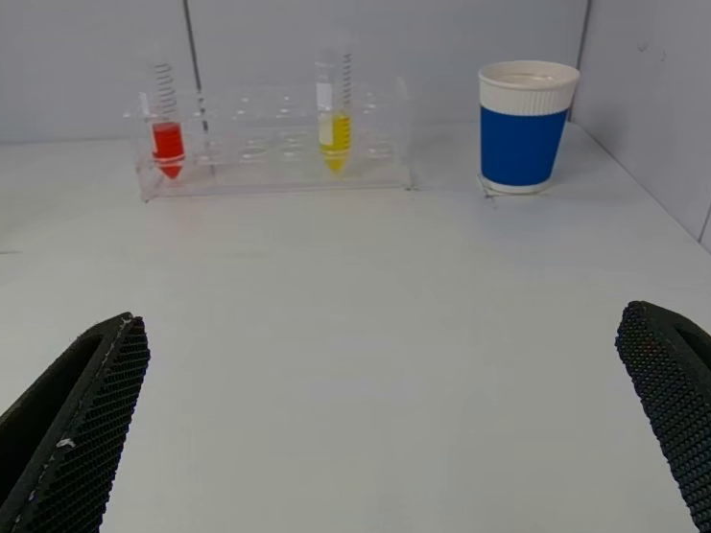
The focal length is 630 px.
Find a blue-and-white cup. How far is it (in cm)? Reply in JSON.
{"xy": [528, 87], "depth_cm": 46.4}
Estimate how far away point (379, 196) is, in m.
0.534
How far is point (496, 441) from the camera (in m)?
0.300
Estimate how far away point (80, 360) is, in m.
0.109
